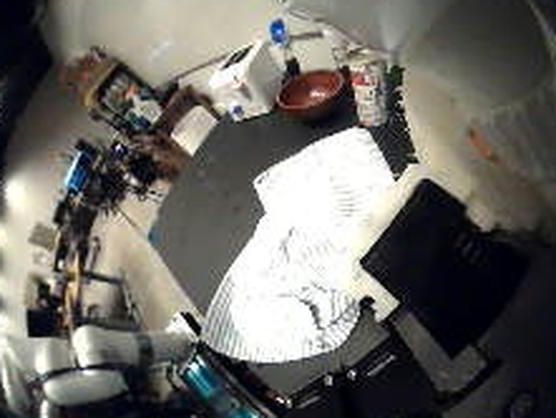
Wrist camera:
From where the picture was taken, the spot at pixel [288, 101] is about 51.7 centimeters away.
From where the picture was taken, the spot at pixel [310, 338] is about 26.9 centimeters away.
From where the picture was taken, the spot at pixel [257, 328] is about 32.3 centimeters away.
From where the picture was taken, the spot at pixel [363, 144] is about 39.8 centimeters away.
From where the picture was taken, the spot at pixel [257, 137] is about 59.9 centimeters away.
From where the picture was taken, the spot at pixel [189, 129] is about 106.4 centimeters away.
